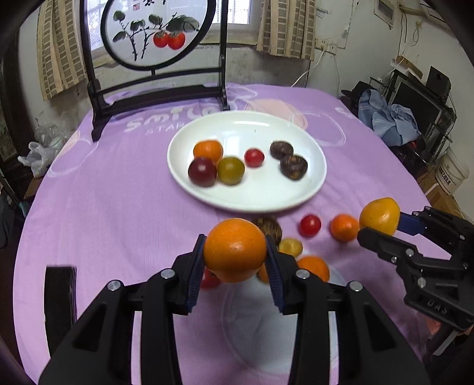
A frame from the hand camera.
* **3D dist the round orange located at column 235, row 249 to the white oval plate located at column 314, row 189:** 0.17 meters
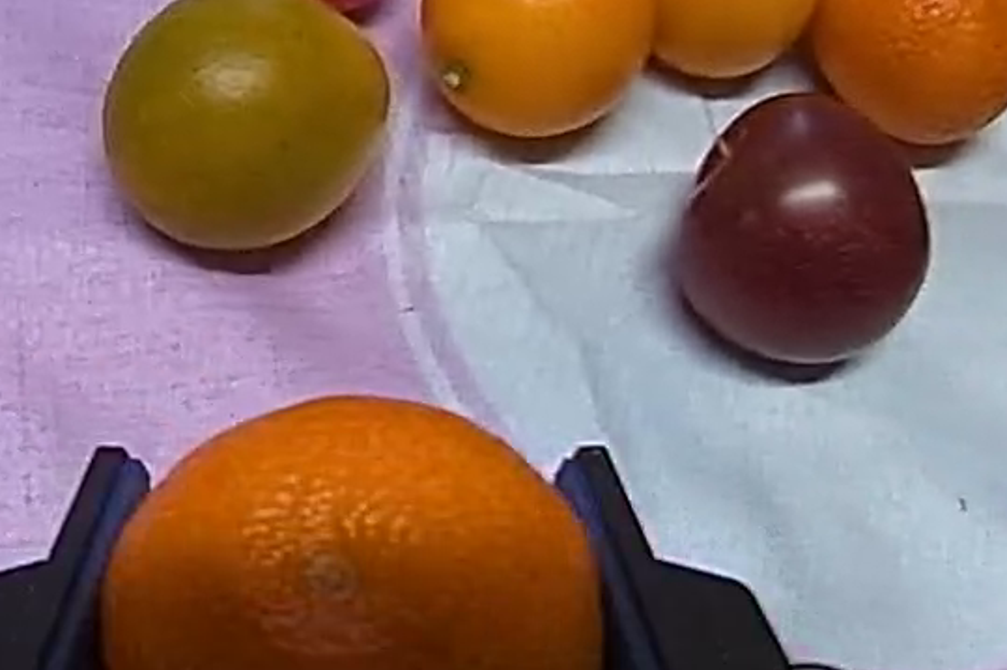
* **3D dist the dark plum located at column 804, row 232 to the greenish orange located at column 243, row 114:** 0.08 meters
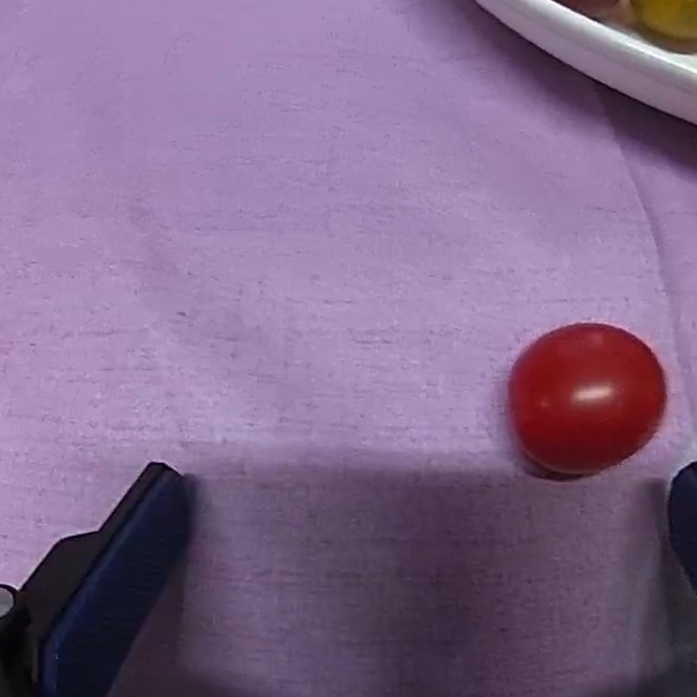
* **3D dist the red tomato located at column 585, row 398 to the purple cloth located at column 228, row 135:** 0.12 meters
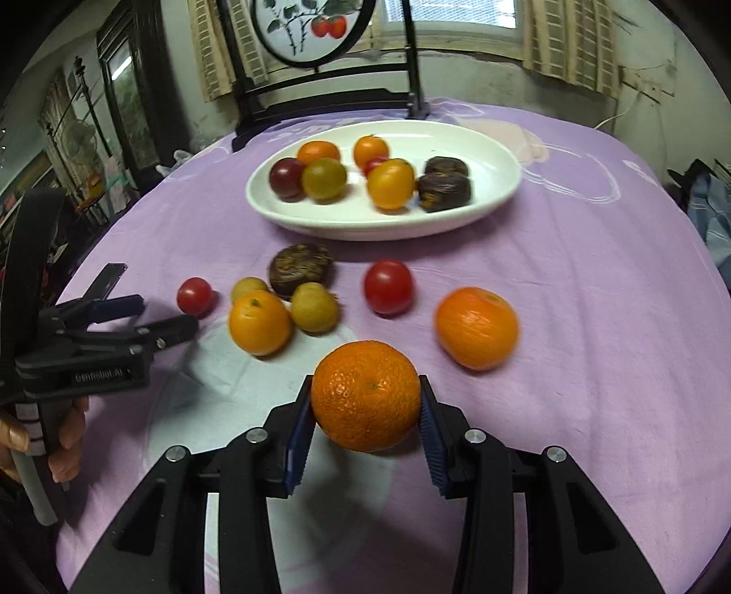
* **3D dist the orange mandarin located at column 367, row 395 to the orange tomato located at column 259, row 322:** 0.07 meters
